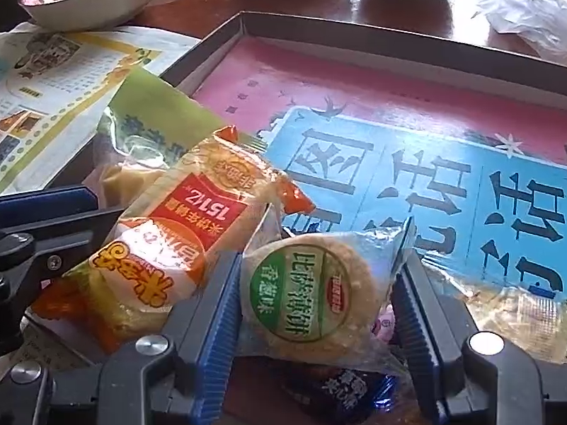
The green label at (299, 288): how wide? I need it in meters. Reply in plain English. It measures about 0.025m.
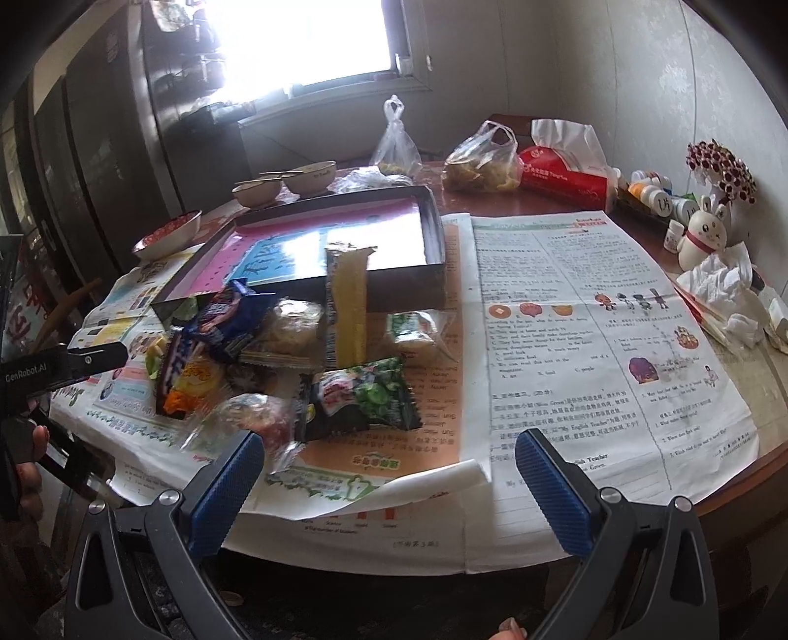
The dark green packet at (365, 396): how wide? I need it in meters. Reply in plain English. It measures about 0.036m.
